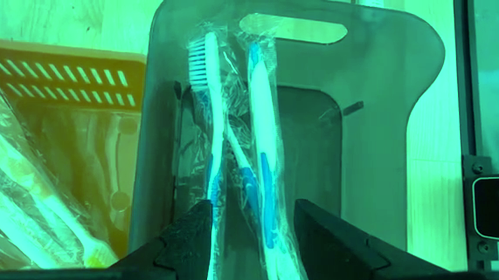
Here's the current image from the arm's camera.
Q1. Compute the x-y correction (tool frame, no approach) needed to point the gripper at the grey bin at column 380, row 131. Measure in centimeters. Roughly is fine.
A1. right by 9 centimetres, up by 1 centimetre

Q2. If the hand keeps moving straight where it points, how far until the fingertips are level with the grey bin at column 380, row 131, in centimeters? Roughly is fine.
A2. 7 centimetres

